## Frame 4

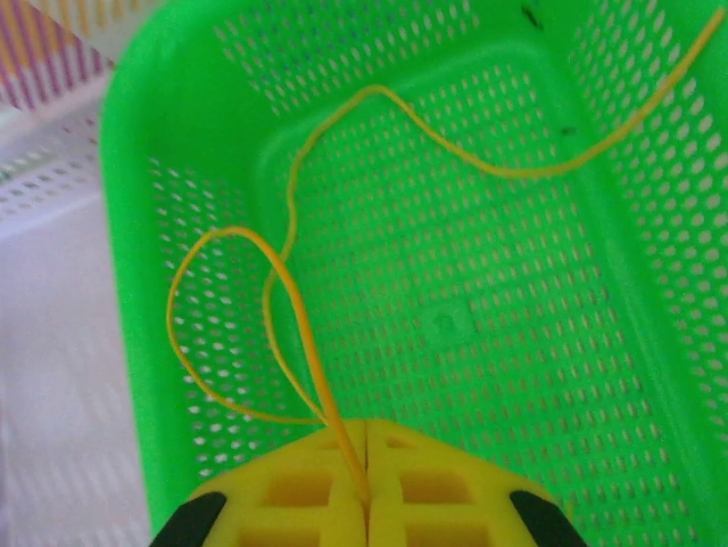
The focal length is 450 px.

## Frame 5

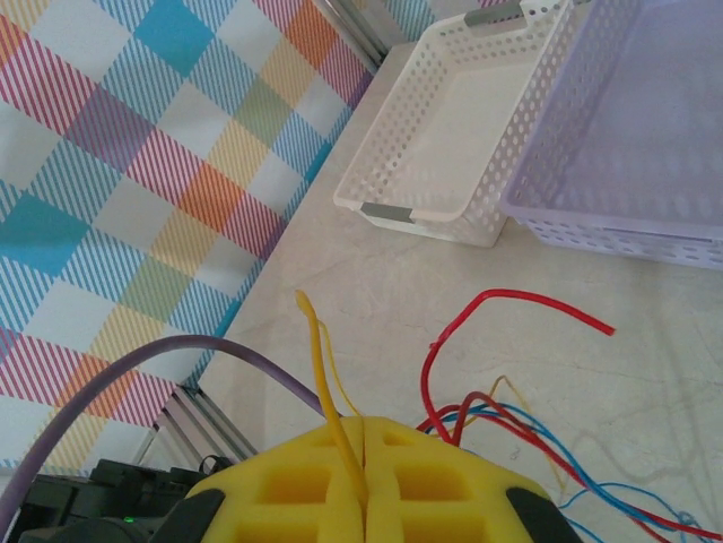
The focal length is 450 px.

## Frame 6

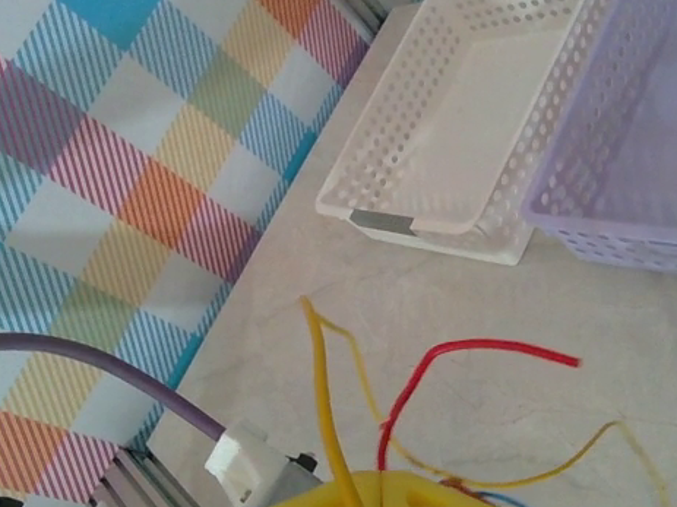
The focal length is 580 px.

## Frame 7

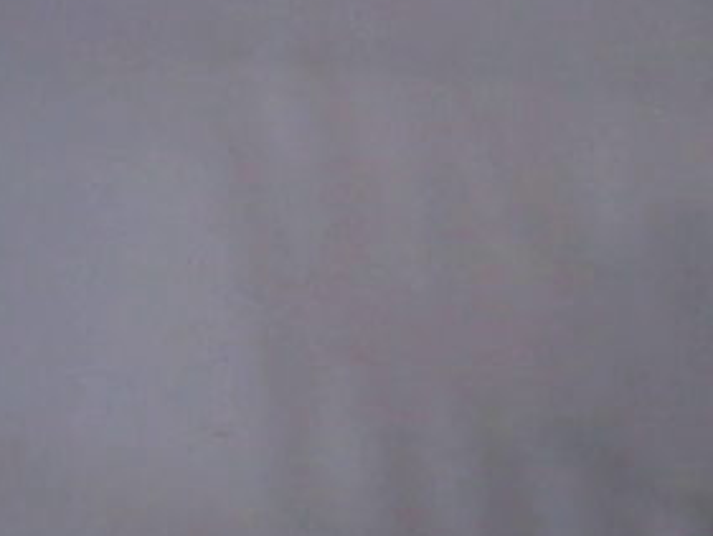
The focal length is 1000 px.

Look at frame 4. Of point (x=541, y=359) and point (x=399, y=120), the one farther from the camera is point (x=399, y=120).
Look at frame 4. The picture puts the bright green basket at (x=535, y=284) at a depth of 23.8 cm.
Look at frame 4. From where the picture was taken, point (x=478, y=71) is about 25.8 cm away.
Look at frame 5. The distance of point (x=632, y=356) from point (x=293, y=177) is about 63.7 cm.
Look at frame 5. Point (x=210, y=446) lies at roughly 63.7 cm from the camera.
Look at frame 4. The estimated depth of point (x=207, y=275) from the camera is 24.3 cm.
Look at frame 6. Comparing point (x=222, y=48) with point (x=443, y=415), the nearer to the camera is point (x=443, y=415).
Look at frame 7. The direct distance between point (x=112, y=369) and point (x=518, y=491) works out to 6.9 cm.
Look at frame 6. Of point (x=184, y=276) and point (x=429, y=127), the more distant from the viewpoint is point (x=184, y=276).
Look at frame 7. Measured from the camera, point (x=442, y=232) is 14.9 cm away.
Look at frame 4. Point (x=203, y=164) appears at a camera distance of 26.4 cm.
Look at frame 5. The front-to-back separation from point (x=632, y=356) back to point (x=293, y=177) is 48.0 cm.
